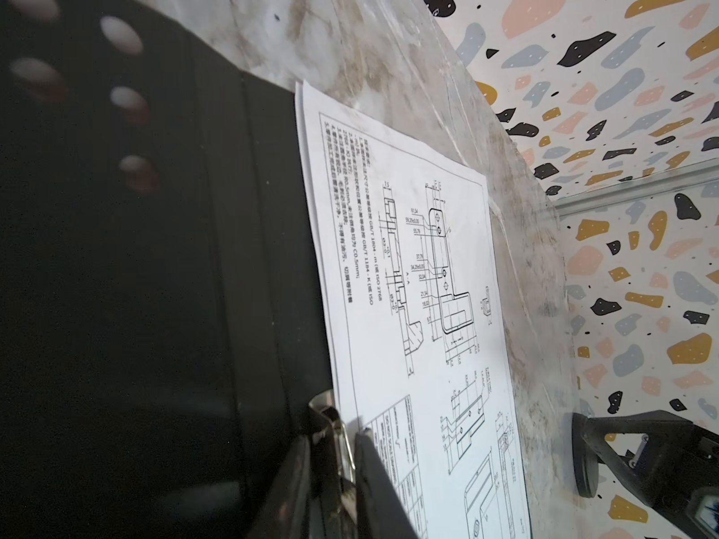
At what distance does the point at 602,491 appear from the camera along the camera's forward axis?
586 millimetres

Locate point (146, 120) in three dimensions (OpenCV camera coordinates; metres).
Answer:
(-0.051, -0.033, 0.068)

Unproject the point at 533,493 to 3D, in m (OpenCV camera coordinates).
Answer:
(0.162, 0.197, 0.293)

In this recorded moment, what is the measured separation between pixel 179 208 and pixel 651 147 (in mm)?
675

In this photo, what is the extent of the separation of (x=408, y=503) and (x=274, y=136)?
150mm

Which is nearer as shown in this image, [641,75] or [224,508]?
[224,508]

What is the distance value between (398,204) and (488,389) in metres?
0.152

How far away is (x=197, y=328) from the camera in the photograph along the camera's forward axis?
0.234 feet

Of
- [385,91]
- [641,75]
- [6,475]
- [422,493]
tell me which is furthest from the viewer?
[641,75]

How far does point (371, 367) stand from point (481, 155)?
9.41 inches

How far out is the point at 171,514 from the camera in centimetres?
6.1

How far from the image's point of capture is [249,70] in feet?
0.325

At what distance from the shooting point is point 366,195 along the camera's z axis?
0.453ft

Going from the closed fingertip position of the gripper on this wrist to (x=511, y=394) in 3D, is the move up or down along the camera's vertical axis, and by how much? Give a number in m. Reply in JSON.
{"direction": "down", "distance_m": 0.045}

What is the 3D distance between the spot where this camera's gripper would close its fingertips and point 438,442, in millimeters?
92

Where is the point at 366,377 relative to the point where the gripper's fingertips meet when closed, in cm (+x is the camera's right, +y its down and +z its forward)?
(1.3, -1.4, 3.0)

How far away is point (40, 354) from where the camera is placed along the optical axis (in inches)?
1.92

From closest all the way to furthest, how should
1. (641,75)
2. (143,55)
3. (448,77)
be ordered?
1. (143,55)
2. (448,77)
3. (641,75)

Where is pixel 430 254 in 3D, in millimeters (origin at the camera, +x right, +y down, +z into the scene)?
(41, -8, 183)

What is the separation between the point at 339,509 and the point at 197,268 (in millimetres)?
81

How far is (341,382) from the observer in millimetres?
109

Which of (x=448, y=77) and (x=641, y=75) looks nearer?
(x=448, y=77)

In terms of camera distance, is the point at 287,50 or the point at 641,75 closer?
the point at 287,50

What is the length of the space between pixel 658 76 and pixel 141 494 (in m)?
0.547

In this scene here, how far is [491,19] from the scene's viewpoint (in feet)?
0.967

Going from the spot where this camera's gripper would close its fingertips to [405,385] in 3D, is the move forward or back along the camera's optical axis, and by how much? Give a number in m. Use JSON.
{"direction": "forward", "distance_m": 0.051}

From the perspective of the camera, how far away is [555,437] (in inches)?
15.42
